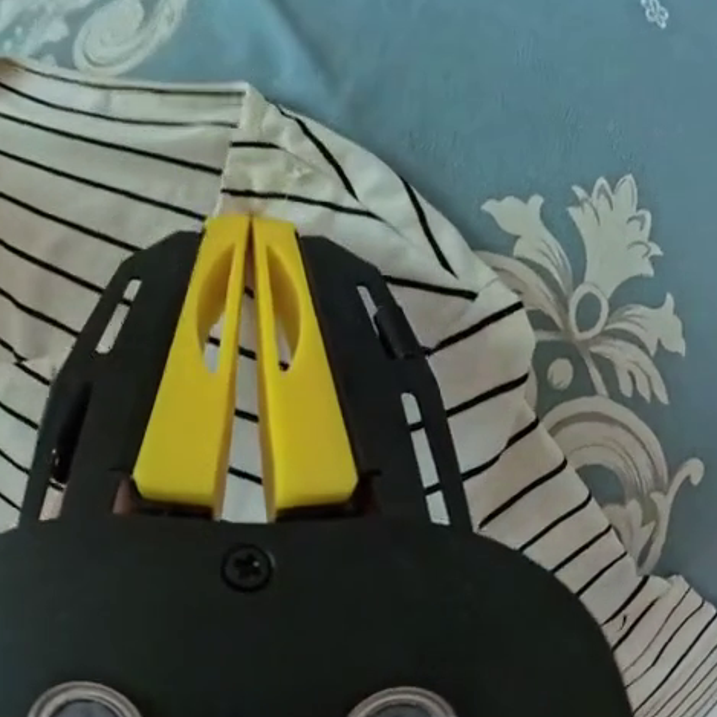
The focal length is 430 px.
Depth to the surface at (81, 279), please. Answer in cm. 19.0 cm.
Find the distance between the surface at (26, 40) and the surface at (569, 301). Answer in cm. 39.1 cm.
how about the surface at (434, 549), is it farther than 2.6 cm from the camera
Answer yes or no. Yes.
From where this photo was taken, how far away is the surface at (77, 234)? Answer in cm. 18.8 cm.
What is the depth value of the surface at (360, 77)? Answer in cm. 19.8 cm.
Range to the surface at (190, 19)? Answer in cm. 18.9 cm.
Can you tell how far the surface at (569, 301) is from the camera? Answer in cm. 21.2 cm.
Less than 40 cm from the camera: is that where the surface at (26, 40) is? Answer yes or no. Yes.
